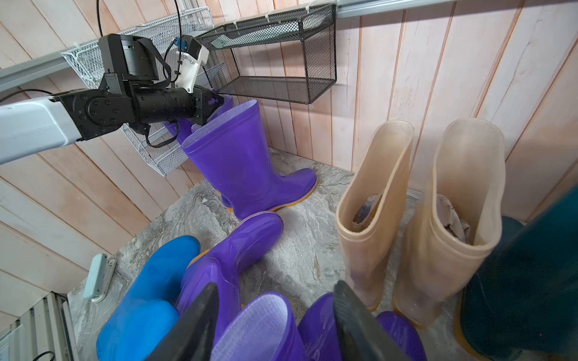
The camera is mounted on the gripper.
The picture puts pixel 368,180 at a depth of 239 mm.
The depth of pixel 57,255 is 543 mm.
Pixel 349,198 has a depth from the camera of 209 mm.
